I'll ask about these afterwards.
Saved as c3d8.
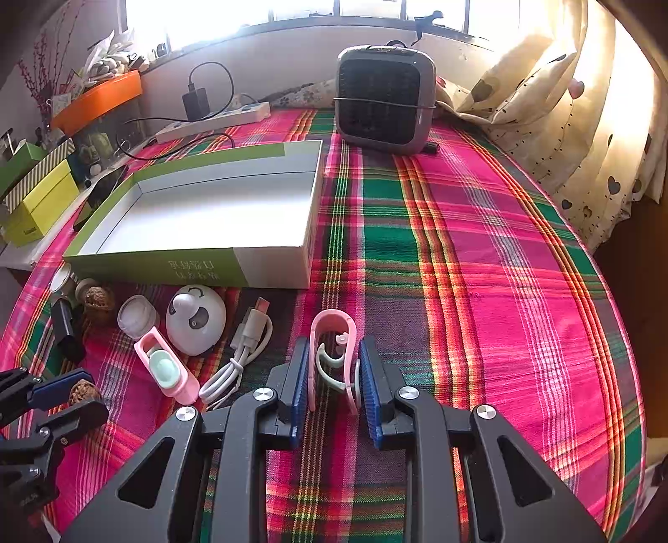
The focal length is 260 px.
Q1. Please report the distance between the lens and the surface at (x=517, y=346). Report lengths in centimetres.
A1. 12.2 cm or so.

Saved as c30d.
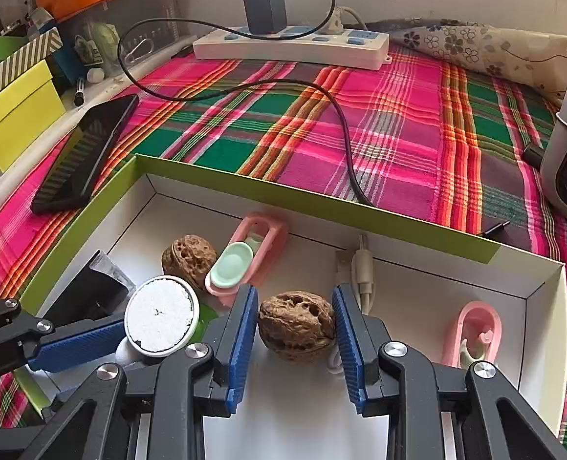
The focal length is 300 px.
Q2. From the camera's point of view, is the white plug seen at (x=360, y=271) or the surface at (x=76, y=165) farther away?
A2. The surface at (x=76, y=165) is the farther one.

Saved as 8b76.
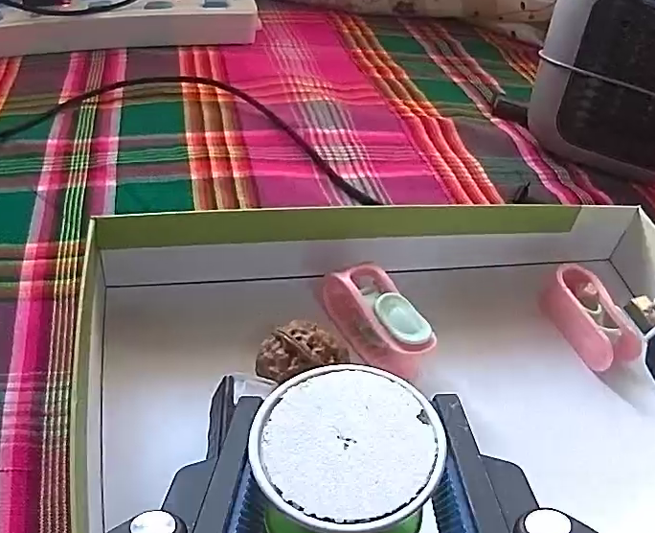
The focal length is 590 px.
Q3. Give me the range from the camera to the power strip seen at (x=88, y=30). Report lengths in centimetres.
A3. I'd say 35.6 cm.

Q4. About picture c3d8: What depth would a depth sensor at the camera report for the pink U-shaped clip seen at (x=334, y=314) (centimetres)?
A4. It's 12.5 cm away.

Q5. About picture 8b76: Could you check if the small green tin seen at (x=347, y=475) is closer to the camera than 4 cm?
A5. no

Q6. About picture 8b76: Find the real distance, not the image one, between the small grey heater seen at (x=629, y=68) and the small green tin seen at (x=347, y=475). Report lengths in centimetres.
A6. They're about 29.9 cm apart.

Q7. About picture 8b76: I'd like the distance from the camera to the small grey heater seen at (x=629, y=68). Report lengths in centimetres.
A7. 29.1 cm, roughly.

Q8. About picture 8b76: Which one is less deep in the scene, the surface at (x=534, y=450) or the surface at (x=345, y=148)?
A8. The surface at (x=534, y=450), by the look of it.

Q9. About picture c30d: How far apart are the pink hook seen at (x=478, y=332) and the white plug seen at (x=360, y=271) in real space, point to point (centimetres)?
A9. Around 5.9 cm, point to point.

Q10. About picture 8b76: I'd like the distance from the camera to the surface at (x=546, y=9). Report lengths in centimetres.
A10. 47.9 cm or so.

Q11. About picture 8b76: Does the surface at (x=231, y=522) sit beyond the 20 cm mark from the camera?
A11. no

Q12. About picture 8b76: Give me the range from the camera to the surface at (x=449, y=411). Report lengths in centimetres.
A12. The surface at (x=449, y=411) sits about 11.0 cm away.

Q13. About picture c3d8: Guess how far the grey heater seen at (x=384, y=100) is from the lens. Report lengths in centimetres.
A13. I'd estimate 22.6 cm.

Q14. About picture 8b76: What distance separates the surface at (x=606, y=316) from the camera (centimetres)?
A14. Maybe 22.7 cm.

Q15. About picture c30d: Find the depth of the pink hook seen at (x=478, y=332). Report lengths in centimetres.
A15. The pink hook seen at (x=478, y=332) sits about 9.9 cm away.

